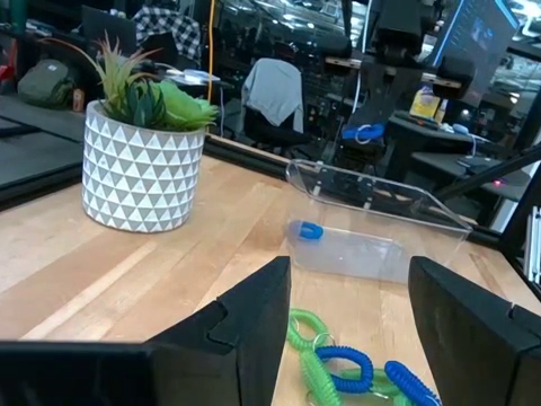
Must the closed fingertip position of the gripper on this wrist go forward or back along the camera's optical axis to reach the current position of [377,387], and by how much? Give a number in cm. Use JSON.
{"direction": "forward", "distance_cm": 18.0}

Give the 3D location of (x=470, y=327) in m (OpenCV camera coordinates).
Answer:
(0.039, 0.024, 0.066)

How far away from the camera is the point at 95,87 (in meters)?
3.343

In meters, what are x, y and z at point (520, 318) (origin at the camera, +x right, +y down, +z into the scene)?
(0.045, 0.021, 0.061)

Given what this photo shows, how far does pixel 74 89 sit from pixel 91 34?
1391 millimetres

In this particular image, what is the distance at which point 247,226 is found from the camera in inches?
21.29

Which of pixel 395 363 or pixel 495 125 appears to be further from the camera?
pixel 495 125

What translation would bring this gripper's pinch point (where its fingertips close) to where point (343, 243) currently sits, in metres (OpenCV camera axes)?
(0.069, 0.029, 0.338)

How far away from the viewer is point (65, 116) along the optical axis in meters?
3.465

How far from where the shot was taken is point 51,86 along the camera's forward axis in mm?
3261

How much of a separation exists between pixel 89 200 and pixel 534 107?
416.2cm

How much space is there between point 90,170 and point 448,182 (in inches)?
40.57

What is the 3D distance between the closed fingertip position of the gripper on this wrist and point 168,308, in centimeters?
27.2

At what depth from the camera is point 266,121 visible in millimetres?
2771

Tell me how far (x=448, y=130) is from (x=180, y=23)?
1.998 meters

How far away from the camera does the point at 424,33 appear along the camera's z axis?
385 mm

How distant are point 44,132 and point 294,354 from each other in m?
3.331

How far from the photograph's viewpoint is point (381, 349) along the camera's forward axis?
0.356m

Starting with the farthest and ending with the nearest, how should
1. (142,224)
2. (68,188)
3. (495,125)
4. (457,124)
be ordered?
(495,125), (457,124), (68,188), (142,224)

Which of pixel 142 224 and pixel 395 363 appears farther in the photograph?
pixel 142 224

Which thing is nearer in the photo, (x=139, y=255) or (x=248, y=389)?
(x=248, y=389)

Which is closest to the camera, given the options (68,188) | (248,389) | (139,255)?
(248,389)

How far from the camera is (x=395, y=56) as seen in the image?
42.6 cm

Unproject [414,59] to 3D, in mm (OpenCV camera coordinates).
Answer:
(174, -174, 426)

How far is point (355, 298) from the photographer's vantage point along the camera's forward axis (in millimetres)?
431

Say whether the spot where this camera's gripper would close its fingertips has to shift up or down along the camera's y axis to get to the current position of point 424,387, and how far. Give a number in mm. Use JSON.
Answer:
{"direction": "down", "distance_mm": 133}

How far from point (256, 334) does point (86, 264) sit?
1.162 feet
